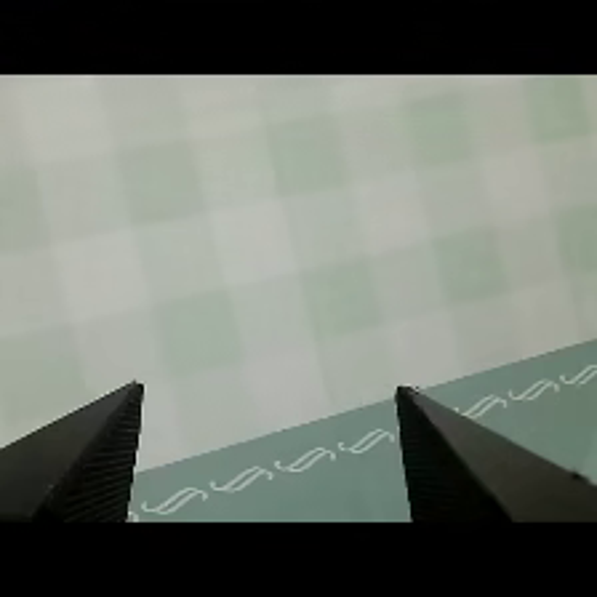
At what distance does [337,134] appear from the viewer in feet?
1.15

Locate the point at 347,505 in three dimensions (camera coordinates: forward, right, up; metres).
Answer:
(0.342, 0.037, -0.105)

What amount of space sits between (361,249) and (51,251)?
16.1 centimetres

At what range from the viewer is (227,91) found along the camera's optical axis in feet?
1.11

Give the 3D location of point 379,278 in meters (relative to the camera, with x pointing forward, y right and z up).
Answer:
(0.352, 0.056, 0.017)

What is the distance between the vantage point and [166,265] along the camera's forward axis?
32.6cm

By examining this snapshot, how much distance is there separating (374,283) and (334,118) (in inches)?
3.66

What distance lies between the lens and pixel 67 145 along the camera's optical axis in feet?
1.04

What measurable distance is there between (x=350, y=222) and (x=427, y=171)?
0.06 meters

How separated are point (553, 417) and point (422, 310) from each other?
0.337 ft

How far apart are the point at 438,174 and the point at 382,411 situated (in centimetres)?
13.7

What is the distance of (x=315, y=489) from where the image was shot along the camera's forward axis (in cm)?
33.8

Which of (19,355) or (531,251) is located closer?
(19,355)

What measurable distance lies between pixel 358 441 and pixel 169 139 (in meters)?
0.19

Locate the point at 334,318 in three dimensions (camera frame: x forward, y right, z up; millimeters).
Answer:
(345, 30, -5)

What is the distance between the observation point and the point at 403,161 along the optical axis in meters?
0.36

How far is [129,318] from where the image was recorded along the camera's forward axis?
0.32 m

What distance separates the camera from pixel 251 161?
338 millimetres

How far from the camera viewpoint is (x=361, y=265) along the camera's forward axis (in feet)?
1.15
